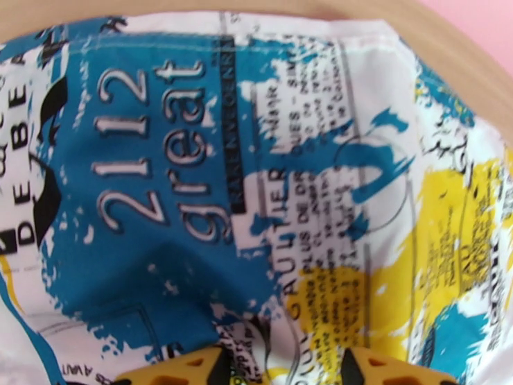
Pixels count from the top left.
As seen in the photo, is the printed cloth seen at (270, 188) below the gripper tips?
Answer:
no
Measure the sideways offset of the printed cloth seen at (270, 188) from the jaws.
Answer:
0.6 centimeters to the left
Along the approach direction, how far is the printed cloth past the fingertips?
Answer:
3.2 centimeters
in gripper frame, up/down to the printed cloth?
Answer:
4.8 centimeters up
